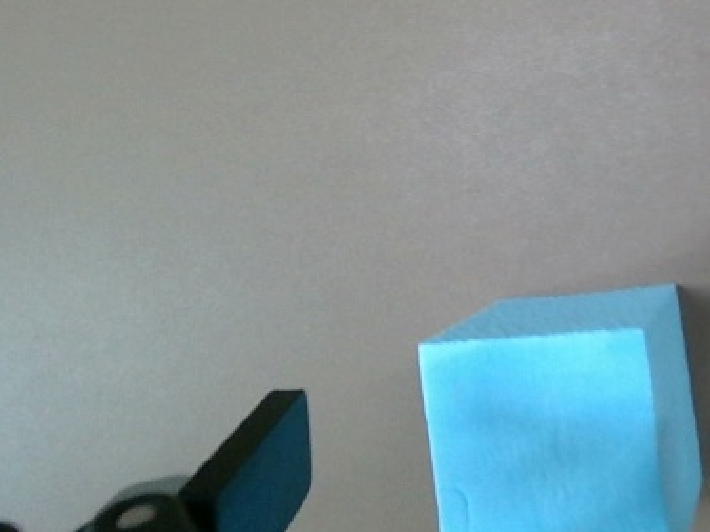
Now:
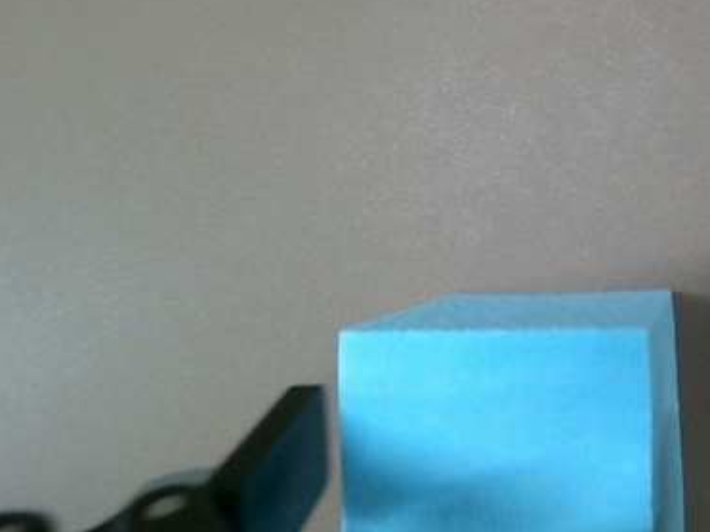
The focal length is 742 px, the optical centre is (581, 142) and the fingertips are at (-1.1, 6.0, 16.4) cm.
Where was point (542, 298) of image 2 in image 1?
[572, 298]
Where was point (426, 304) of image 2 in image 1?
[480, 311]
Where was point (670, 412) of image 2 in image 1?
[678, 386]
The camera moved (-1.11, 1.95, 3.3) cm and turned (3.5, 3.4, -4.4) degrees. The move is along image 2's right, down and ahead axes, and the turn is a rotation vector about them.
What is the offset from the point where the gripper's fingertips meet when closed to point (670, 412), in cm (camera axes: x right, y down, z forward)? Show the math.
Same point in image 1: (678, 386)
Lens distortion: small
With the camera's turn undone = (678, 386) rotated by (-3.5, -3.4, 4.4) degrees = (614, 441)
Shift in x = 614 - 670 = -56 px
Pixels from centre = 614 - 581 = 33 px
Depth = (focal length * move right - pixels from centre * move ahead) / shift = (742 * (-1.11) - 33 * 3.3) / (-56) = (-823.62 - 108.9) / (-56) = -932.52 / (-56) = 16.7 cm
Right of the camera = (x - centre x) * depth / focal length = (670 - 581) * 16.7 / 742 = 2.0 cm
Down from the camera = (y - centre y) * depth / focal length = (412 - 142) * 16.7 / 742 = 6.1 cm
From the fingertips = (right, down, depth) - fingertips = (2.0, 6.1, 16.7) - (-1.1, 6.0, 16.4) = (3.1, 0.1, 0.3) cm
Would the fingertips close on that exact spot? maybe
